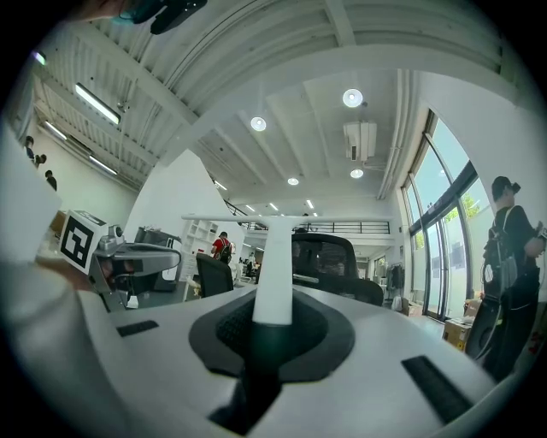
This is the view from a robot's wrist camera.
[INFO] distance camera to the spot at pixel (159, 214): 2350 mm
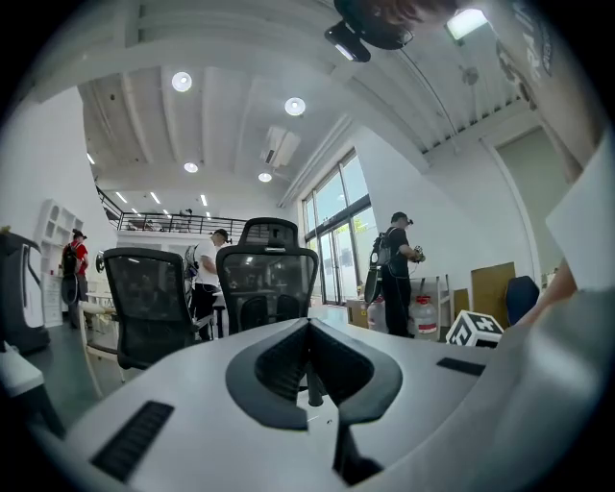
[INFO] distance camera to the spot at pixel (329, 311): 3597 mm
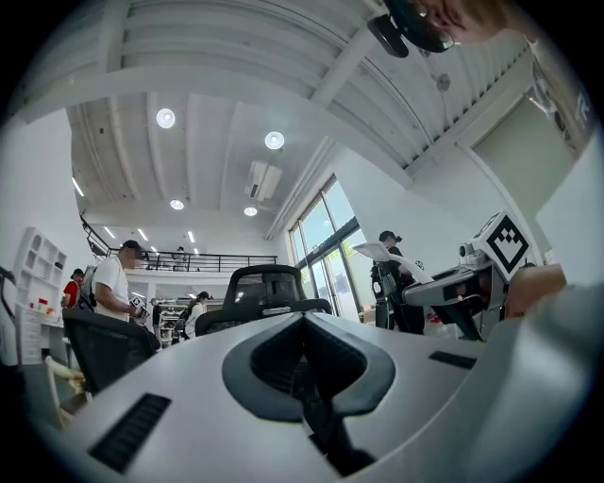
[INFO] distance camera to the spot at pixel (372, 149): 1397 mm
